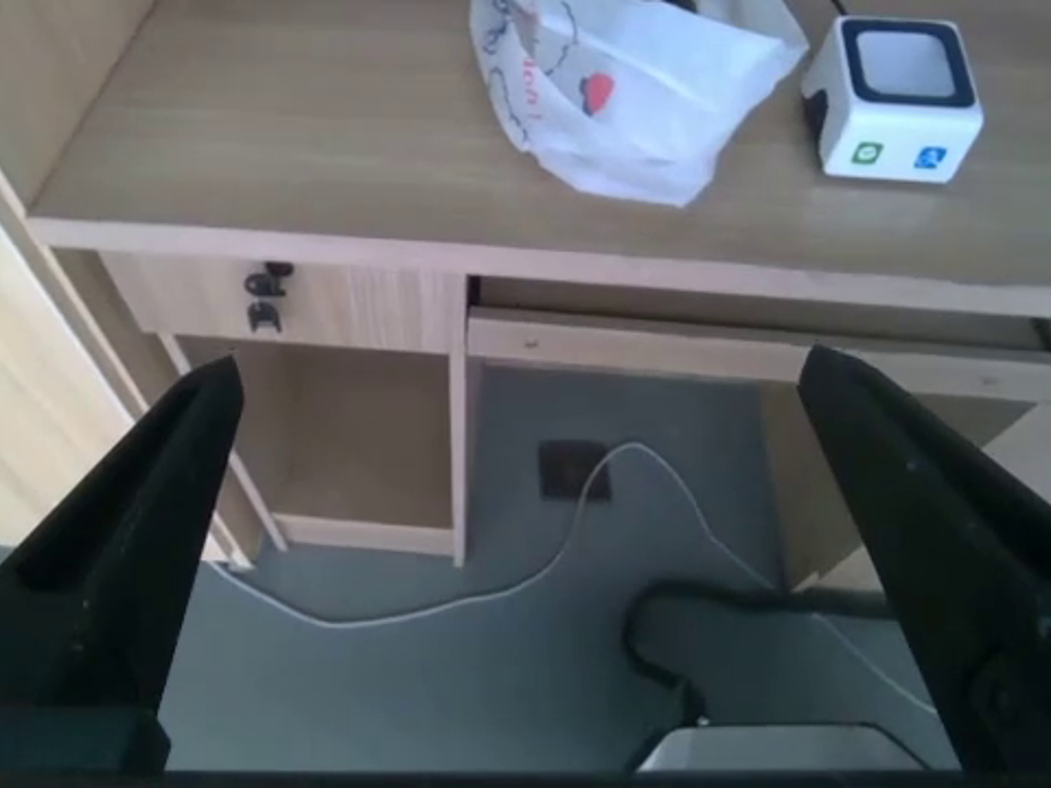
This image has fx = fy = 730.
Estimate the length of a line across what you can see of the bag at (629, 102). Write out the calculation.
True span ~ 18.1 cm
Edge pixels: (491, 102), (758, 102)
Apparent span = 758 - 491 = 267 px
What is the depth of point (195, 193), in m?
0.514
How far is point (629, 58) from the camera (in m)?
0.438
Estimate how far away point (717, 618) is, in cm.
102.6
